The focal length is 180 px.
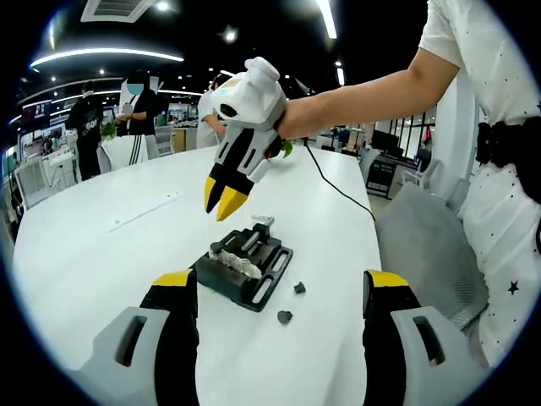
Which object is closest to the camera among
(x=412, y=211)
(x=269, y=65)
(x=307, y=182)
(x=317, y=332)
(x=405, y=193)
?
(x=269, y=65)

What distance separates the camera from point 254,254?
11.19 inches

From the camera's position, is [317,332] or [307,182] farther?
[307,182]

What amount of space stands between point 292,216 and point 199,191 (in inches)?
12.51

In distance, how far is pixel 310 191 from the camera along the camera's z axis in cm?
65.9

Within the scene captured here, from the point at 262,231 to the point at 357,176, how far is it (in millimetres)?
847

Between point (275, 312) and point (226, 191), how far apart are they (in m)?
0.178

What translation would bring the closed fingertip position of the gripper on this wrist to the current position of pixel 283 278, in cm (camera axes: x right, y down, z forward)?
(0.7, 7.7, 15.8)

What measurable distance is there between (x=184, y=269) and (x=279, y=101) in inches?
11.58

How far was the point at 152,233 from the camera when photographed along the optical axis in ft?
1.055

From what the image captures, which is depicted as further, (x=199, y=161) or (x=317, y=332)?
(x=199, y=161)

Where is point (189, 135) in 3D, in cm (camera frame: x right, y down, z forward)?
(-220.6, -153.7, 398.2)

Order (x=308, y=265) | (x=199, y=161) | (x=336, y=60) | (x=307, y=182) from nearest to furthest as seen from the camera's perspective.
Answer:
(x=308, y=265) → (x=307, y=182) → (x=199, y=161) → (x=336, y=60)

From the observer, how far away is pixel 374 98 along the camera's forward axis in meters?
0.190

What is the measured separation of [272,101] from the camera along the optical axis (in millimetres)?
185

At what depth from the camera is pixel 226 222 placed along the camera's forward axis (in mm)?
410

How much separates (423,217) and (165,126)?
11.210 feet

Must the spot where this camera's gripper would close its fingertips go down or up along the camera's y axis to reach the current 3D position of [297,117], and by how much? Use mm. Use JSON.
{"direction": "up", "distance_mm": 159}

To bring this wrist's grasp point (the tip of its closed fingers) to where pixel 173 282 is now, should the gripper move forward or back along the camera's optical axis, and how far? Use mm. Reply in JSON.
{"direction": "back", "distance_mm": 37}

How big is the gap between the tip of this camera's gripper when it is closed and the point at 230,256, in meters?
0.145

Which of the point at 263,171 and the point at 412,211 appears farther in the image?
the point at 412,211

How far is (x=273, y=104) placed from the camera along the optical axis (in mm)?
189

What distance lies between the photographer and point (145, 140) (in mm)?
873

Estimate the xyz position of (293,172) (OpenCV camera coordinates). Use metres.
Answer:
(0.083, -0.116, 0.876)

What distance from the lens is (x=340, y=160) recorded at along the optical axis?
1415 mm

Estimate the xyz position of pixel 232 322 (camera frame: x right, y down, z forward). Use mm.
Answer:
(-57, 165, 187)

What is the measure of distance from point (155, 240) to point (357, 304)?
1.294 feet
